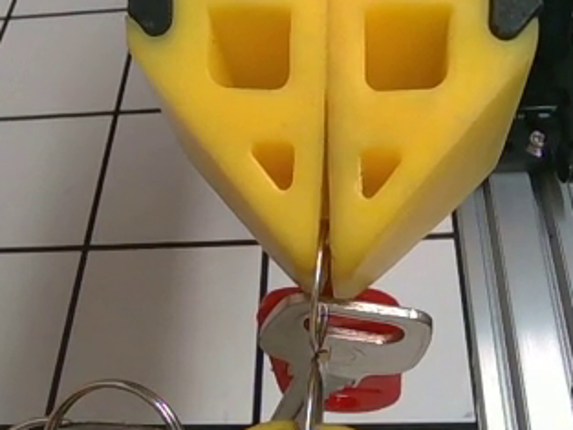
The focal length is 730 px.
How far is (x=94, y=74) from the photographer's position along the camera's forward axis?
0.48 metres

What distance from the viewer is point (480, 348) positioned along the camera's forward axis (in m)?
0.34

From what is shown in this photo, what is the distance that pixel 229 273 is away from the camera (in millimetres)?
378

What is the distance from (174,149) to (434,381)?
7.95 inches

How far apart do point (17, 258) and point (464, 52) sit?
35.8cm

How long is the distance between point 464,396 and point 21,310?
0.23 metres

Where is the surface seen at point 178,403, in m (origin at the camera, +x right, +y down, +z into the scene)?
(-0.051, 0.088, 0.341)

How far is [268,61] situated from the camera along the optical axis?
9.6 cm

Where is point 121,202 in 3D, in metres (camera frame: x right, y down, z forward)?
(-0.094, -0.007, 0.413)

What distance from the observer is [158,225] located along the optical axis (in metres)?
0.40

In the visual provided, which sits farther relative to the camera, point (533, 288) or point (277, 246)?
point (533, 288)

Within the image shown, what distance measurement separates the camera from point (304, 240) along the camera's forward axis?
0.09m

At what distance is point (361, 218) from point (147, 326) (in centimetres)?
29.5

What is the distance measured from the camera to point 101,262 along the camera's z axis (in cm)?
39.0

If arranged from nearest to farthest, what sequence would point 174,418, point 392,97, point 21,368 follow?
1. point 392,97
2. point 174,418
3. point 21,368

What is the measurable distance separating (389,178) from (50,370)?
308mm

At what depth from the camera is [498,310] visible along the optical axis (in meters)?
0.35

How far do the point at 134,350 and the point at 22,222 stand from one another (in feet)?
0.36

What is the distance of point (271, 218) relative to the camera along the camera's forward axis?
0.09 metres

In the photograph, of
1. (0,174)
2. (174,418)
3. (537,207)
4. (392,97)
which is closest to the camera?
(392,97)

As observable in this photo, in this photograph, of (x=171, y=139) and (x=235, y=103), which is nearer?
(x=235, y=103)

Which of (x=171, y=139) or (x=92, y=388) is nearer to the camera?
(x=92, y=388)

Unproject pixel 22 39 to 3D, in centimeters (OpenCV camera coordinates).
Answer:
(-18.5, -12.4, 50.5)
